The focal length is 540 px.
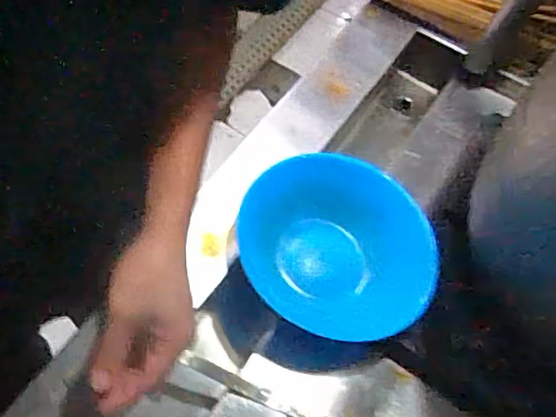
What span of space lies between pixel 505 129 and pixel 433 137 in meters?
0.25

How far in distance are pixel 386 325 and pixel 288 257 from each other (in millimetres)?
124

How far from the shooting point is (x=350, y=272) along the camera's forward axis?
64.8 centimetres

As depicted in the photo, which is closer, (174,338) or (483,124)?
(174,338)

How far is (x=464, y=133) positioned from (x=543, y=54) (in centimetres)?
13.0

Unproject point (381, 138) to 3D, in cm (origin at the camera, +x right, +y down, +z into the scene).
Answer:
(14.4, -10.3, 83.5)

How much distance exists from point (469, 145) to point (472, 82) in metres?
0.11

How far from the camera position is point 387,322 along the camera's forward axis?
62.0 cm

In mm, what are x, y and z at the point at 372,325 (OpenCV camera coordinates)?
(95, 123, 625)

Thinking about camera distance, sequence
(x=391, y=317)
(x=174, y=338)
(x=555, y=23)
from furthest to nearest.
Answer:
1. (x=555, y=23)
2. (x=391, y=317)
3. (x=174, y=338)

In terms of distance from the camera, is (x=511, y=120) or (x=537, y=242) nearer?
(x=537, y=242)

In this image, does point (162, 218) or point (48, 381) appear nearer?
point (162, 218)

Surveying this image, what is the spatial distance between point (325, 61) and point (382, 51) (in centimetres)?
7.8

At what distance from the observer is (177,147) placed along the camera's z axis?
0.44 meters

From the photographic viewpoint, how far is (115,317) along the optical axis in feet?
1.27

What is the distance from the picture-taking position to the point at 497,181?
1.767 ft

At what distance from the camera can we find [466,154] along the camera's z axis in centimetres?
76.6

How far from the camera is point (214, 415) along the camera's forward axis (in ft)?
1.97

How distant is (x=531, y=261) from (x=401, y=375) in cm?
22.0

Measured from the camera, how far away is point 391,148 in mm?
819

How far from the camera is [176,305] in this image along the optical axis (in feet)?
1.32

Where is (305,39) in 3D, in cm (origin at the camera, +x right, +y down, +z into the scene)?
(3.8, -25.5, 82.8)

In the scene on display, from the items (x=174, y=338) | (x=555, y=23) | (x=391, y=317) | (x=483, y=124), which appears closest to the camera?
(x=174, y=338)
